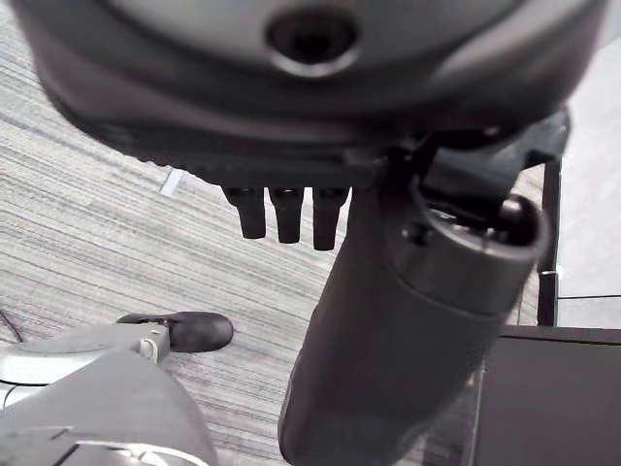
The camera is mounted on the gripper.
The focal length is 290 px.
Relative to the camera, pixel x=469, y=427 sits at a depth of 41.8 cm.
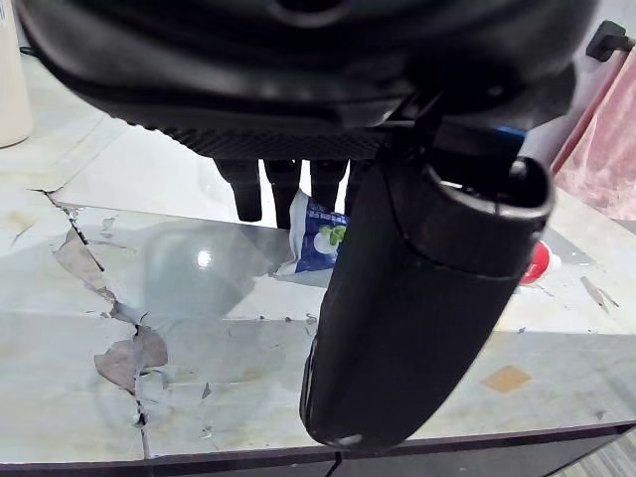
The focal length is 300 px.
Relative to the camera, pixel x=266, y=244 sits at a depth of 15.3 cm.
